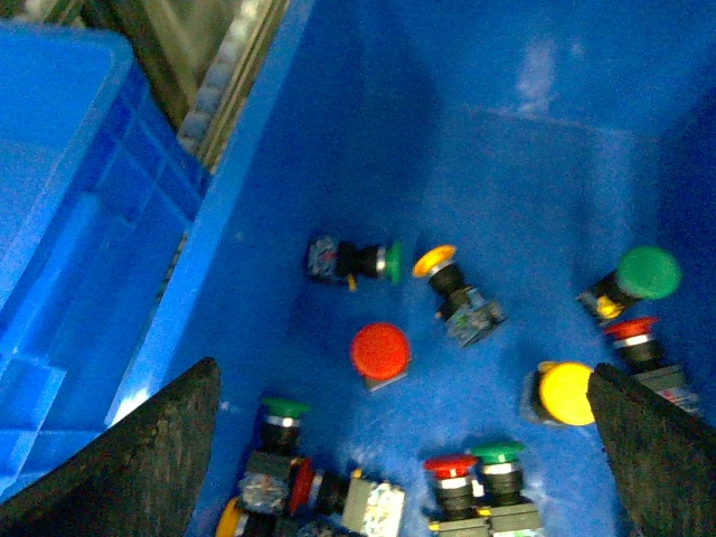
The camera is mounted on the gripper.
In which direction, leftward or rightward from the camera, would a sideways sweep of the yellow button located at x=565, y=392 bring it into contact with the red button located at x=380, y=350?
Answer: Leftward.
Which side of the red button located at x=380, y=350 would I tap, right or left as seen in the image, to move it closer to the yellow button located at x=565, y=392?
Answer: Left.
